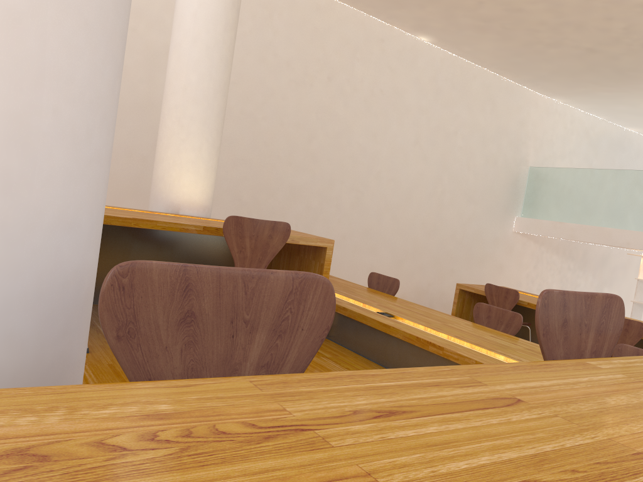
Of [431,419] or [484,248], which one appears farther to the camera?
[484,248]

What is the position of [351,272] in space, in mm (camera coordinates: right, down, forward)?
(361, 384, 6745)

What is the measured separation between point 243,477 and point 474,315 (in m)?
3.58

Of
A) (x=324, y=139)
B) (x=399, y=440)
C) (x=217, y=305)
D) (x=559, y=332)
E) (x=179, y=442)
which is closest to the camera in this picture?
(x=179, y=442)

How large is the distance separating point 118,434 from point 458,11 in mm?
6277

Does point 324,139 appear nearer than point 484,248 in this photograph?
Yes

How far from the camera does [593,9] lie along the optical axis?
541 cm

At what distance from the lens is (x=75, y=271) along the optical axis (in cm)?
89

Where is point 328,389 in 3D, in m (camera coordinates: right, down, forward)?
(0.01, 0.17, 0.63)

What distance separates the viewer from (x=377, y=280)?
463 centimetres

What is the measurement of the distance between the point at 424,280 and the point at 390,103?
7.77 ft

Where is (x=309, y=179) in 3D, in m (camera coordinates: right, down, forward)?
(-0.13, -0.69, 6.24)

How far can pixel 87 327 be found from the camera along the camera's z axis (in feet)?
3.22

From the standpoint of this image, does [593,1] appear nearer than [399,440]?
No

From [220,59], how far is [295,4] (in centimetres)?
254

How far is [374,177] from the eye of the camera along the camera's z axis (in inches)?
265

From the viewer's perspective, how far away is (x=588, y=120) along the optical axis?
29.5 ft

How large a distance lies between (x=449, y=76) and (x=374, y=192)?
188cm

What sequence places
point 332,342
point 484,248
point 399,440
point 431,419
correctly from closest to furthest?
point 399,440 < point 431,419 < point 332,342 < point 484,248

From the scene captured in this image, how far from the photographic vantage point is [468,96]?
292 inches

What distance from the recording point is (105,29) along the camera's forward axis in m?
0.87

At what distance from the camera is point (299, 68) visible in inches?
235

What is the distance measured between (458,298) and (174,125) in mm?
3403
